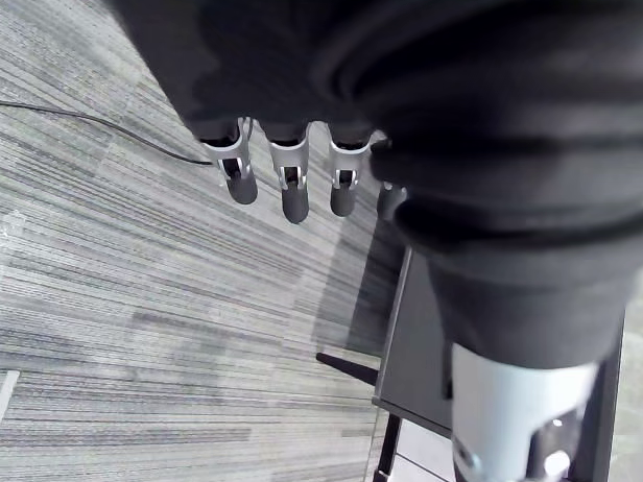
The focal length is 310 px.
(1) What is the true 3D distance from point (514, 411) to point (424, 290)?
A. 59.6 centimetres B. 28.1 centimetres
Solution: A. 59.6 centimetres
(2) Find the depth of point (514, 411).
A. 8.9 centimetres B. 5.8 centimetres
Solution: B. 5.8 centimetres
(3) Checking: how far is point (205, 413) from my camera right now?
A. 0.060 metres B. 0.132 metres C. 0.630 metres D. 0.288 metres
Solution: C. 0.630 metres
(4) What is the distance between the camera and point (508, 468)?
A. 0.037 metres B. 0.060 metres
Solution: B. 0.060 metres
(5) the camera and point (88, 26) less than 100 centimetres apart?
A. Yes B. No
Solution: A. Yes
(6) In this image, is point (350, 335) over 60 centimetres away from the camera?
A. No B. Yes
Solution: B. Yes
